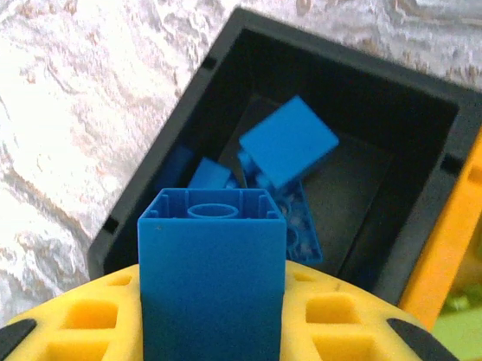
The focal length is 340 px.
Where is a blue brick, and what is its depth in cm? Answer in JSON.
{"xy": [212, 266], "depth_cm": 7.5}
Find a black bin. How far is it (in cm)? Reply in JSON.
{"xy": [361, 93], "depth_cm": 16.7}
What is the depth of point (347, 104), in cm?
18.3
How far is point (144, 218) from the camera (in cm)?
7.6
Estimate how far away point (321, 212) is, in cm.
20.8
